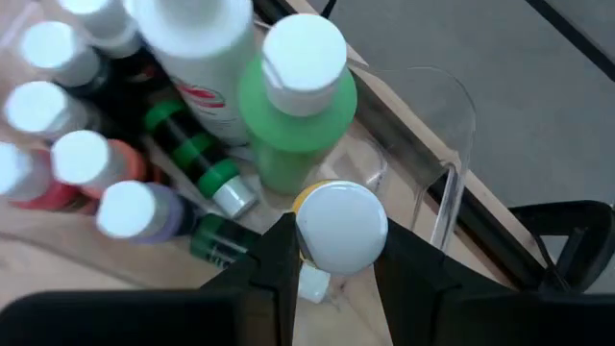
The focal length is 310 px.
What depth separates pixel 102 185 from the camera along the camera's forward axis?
0.160m

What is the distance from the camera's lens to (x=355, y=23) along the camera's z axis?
4.083 ft

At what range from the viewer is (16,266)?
23.3 cm

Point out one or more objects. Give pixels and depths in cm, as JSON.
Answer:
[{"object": "taller green bottle", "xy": [296, 115], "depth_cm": 12.3}, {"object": "small yellow bottle", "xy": [339, 226], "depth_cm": 8.9}, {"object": "taller white bottle", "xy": [204, 58], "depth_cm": 13.4}]

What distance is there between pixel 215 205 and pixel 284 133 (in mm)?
150

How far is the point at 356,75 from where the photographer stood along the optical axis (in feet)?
0.893

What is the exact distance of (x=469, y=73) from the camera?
1.253 metres

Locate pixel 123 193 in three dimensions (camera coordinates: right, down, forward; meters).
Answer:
(-0.090, 0.009, 0.152)

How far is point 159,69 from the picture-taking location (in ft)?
0.749

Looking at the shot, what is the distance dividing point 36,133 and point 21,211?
0.431ft

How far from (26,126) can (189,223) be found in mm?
98

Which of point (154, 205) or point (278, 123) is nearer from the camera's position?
point (278, 123)

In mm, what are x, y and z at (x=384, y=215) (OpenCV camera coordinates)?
(22, 12, 90)

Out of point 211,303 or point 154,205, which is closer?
point 211,303

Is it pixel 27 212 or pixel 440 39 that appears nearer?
pixel 27 212

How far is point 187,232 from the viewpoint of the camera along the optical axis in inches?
8.39

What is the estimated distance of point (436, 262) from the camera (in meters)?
0.070
